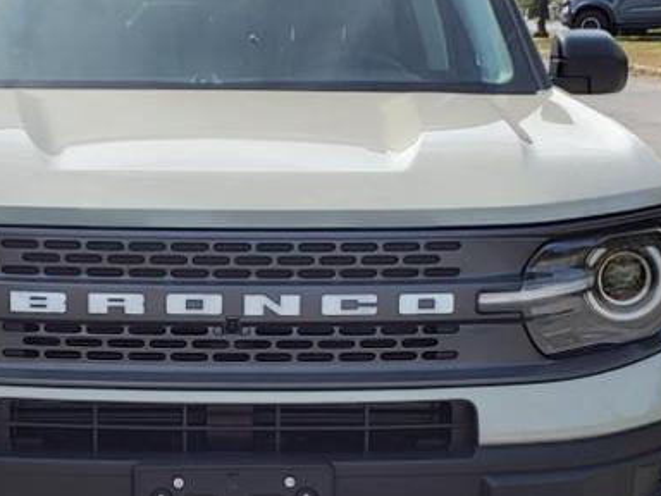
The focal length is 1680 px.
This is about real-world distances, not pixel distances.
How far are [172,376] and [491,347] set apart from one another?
1.92ft

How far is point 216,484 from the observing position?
2897 millimetres

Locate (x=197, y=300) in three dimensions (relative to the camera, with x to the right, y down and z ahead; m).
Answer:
(-0.23, 0.09, 2.95)

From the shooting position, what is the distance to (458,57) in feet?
14.5

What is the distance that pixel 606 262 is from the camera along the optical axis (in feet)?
10.5

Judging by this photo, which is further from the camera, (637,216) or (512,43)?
(512,43)

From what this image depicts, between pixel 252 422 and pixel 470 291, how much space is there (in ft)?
1.50

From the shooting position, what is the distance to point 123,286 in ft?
9.65

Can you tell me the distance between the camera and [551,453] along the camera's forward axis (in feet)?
9.92

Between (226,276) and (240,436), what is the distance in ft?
0.94

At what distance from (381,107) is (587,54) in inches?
45.4

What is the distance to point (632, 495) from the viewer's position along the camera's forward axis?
311 centimetres

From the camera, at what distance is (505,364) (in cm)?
307

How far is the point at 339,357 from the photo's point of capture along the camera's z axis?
301cm

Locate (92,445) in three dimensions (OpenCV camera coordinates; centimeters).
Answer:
(-43, 35, 297)

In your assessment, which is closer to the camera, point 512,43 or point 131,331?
point 131,331

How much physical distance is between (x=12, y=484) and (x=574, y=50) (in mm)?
2468

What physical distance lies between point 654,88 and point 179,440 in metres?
25.1

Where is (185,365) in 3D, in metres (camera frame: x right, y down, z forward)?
(-0.26, 0.21, 2.96)

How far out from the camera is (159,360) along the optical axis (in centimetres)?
297
